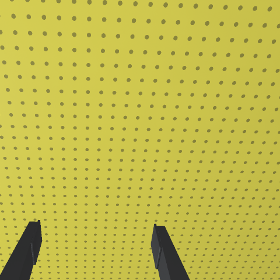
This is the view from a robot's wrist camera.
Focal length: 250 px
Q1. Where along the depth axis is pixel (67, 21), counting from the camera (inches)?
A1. About 7.0 inches

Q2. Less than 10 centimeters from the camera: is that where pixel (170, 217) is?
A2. No

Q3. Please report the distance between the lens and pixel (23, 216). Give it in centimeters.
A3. About 25.2 centimeters

